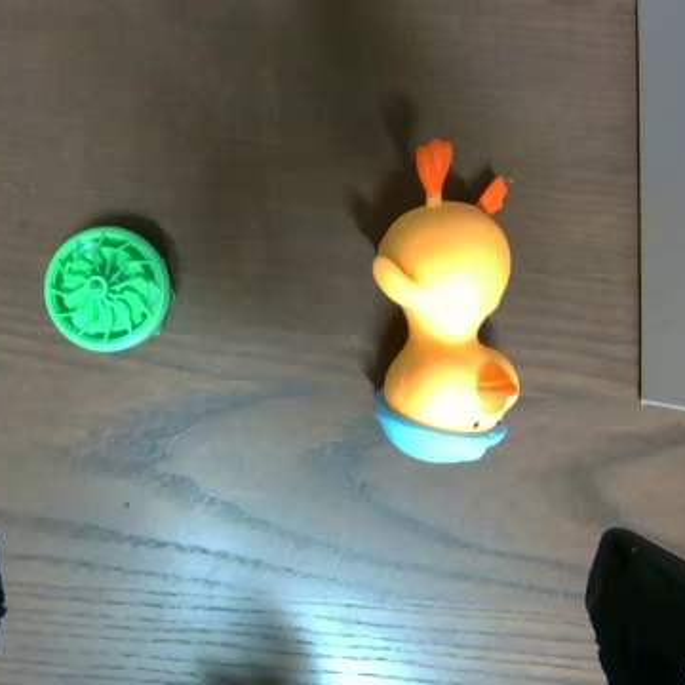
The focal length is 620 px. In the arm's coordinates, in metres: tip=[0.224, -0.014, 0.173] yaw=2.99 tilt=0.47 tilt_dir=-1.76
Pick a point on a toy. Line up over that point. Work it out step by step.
Toy: at (448, 392)
Spot straight below the gripper: (274, 424)
Offset right in the image ~ 0.065 m
Offset up in the image ~ 0.018 m
Image right, in the arm's axes = (cos(yaw), sin(yaw)) = (cos(2.99), sin(2.99)) = (-0.989, 0.151)
Image up, in the arm's axes = (-sin(yaw), cos(yaw)) = (-0.151, -0.989)
Move = offset right * image right + offset up * image up = 0.065 * (-0.989, 0.151) + 0.018 * (-0.151, -0.989) = (-0.067, -0.008) m
Goal = tip + move = (0.224, -0.014) + (-0.067, -0.008) = (0.157, -0.022) m
Length of the move = sqrt((-0.067)**2 + (-0.008)**2) = 0.067 m
Lined up before moving (within 0.02 m)? 0.067 >= 0.02, so no
